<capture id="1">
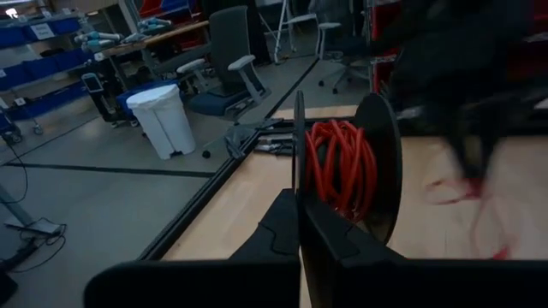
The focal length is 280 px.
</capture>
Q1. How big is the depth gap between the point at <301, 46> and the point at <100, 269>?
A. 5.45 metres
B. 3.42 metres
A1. B. 3.42 metres

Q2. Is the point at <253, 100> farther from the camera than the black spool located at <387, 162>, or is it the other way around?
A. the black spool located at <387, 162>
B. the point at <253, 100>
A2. B. the point at <253, 100>

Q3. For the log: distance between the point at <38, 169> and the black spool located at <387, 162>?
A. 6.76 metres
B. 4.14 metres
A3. B. 4.14 metres

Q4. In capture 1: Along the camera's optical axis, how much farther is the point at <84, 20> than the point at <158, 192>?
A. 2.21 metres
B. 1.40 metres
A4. A. 2.21 metres

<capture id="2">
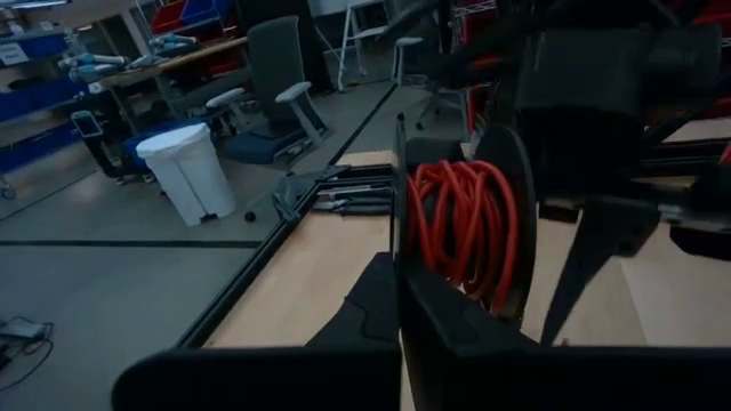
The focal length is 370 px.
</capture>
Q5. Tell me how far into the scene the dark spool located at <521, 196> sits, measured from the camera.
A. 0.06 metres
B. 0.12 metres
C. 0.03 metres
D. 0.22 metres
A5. B. 0.12 metres

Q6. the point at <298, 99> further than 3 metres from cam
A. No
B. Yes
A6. A. No

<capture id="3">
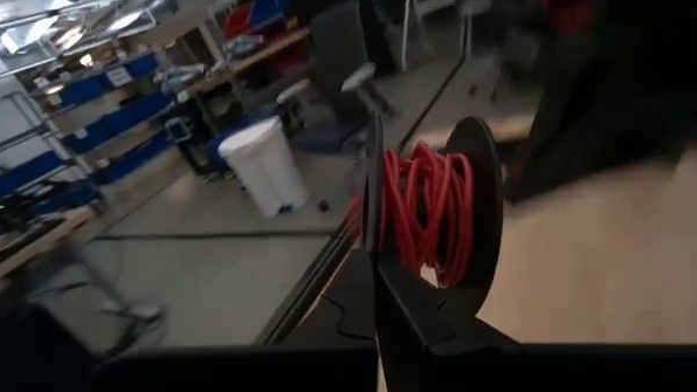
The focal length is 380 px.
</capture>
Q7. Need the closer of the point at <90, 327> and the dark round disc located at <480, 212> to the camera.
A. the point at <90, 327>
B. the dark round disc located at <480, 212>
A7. B. the dark round disc located at <480, 212>

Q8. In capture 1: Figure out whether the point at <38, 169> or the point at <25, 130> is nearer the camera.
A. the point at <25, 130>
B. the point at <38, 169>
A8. B. the point at <38, 169>

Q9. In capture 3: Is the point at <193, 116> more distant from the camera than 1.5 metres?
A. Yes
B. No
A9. A. Yes

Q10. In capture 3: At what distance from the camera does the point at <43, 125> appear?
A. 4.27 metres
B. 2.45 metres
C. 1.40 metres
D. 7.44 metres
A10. A. 4.27 metres

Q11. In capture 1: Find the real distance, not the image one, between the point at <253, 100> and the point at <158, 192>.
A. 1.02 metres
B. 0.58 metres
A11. A. 1.02 metres

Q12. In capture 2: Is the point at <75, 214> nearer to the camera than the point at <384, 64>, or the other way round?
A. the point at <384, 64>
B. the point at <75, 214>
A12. B. the point at <75, 214>

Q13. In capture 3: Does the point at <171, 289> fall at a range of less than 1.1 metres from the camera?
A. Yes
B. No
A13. B. No

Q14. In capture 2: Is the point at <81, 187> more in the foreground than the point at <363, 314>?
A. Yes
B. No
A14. B. No

